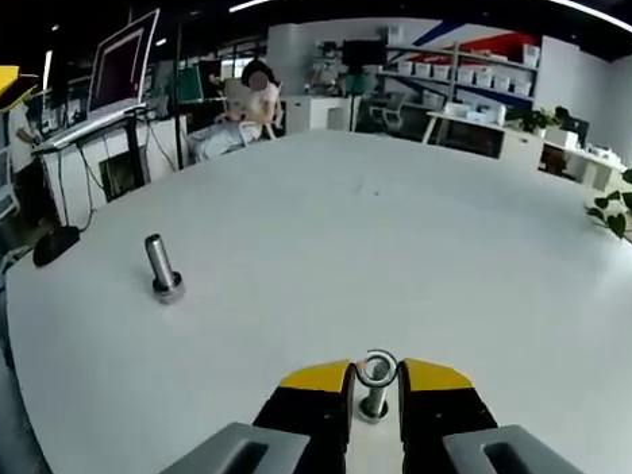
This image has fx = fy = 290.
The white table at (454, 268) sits 30.4 cm from the camera.
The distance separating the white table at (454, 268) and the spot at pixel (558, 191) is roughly 60.7 cm.
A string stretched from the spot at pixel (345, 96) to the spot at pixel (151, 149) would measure 257.1 cm.
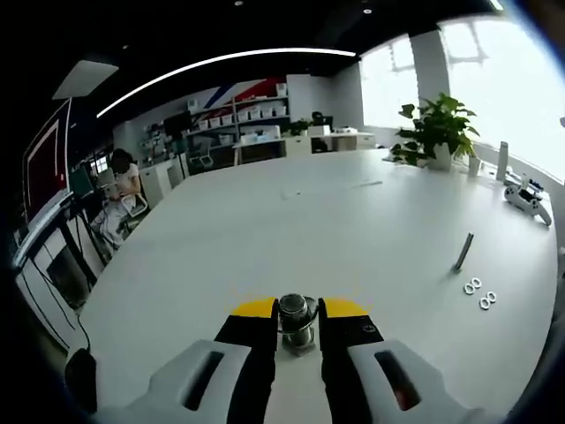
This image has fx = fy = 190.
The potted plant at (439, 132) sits 51.2 cm from the camera.
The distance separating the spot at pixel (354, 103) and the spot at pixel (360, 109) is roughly 38.5 cm.
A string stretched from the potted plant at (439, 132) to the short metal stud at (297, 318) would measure 80.2 cm.
